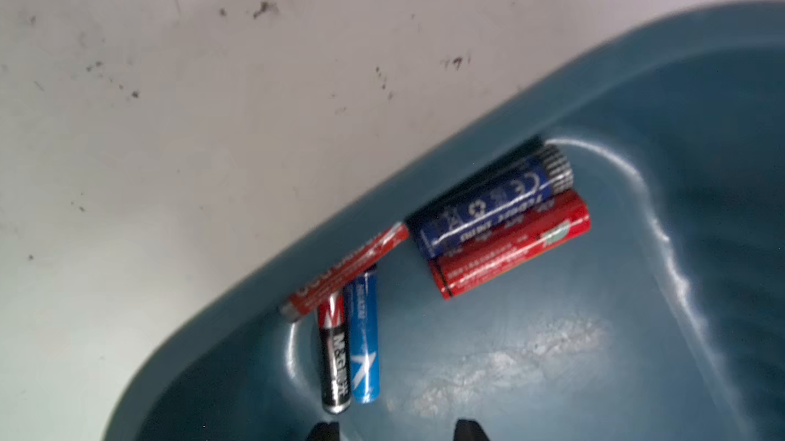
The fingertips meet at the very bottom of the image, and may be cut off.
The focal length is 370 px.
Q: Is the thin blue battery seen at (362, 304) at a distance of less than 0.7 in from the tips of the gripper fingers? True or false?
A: false
